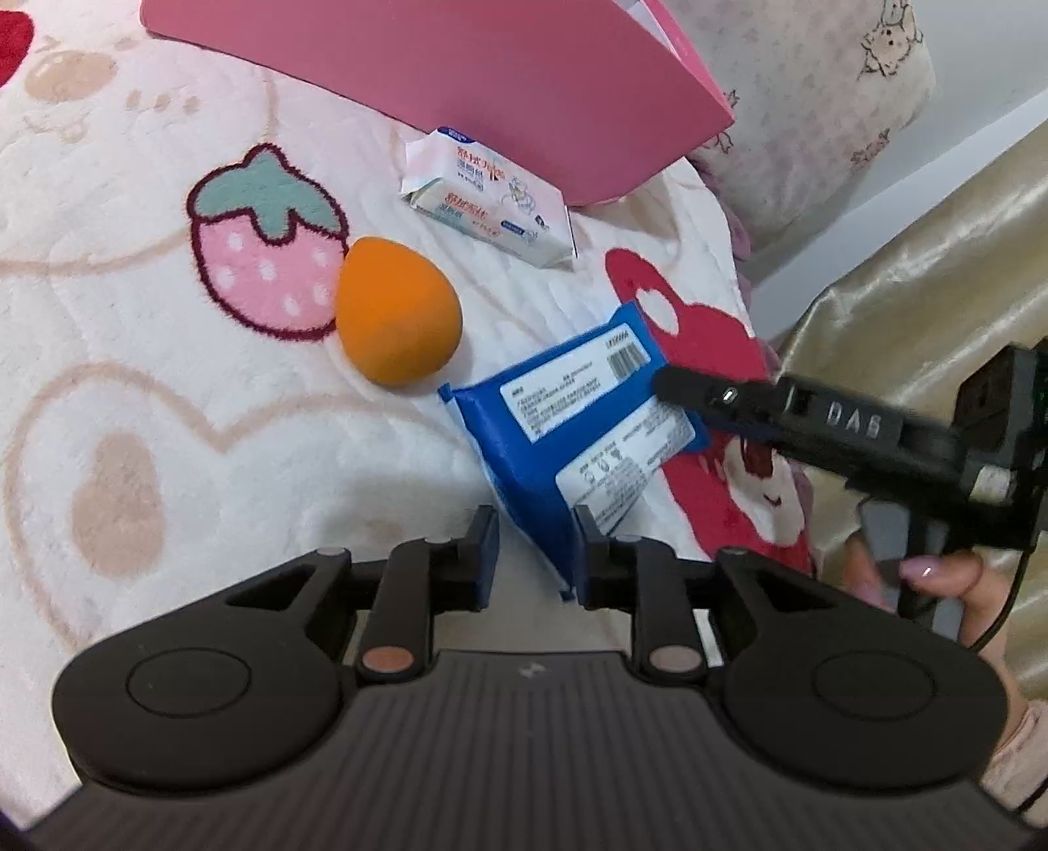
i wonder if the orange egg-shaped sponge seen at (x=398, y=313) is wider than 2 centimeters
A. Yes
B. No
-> A
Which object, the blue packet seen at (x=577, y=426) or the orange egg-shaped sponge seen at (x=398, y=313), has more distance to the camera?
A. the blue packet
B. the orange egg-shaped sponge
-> A
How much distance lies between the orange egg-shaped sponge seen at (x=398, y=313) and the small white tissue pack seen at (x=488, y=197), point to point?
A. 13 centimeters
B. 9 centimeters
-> B
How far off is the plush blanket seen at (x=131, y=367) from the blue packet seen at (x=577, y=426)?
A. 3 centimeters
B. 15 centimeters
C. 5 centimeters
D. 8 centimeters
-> B
